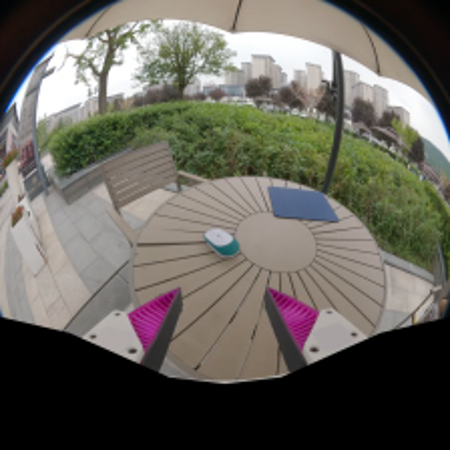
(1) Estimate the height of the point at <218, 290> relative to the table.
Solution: About 0.0 cm.
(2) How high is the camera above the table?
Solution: About 32.4 cm.
